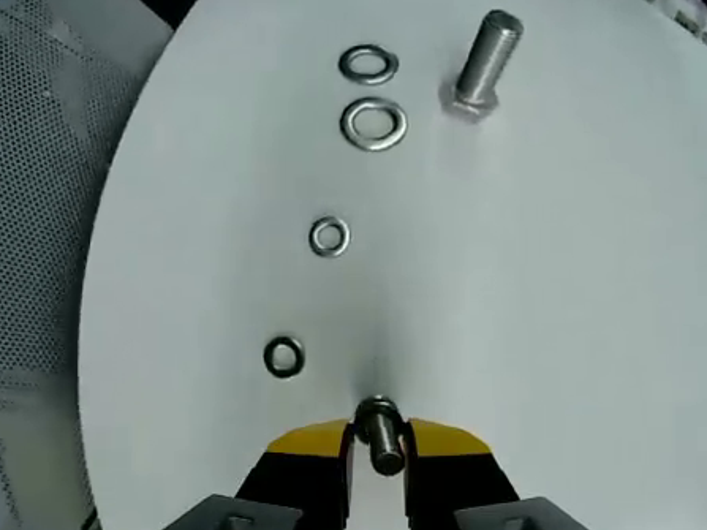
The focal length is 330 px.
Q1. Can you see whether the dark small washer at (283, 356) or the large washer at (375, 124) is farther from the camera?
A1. Comparing the large washer at (375, 124) and the dark small washer at (283, 356), the more distant object is the large washer.

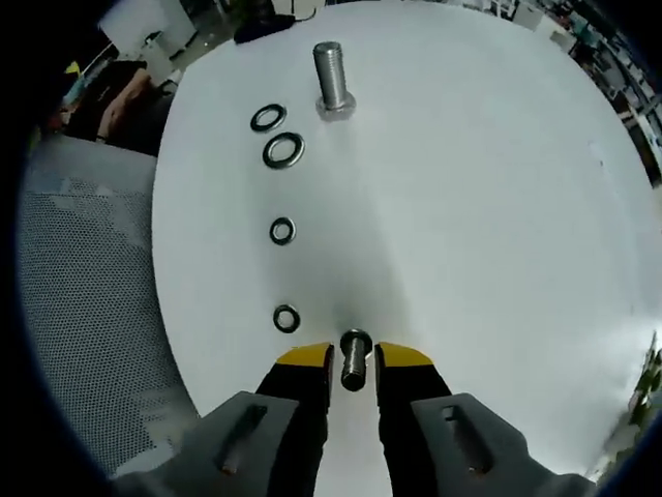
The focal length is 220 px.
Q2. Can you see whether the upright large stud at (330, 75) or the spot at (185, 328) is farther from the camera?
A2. Comparing the spot at (185, 328) and the upright large stud at (330, 75), the more distant object is the spot at (185, 328).

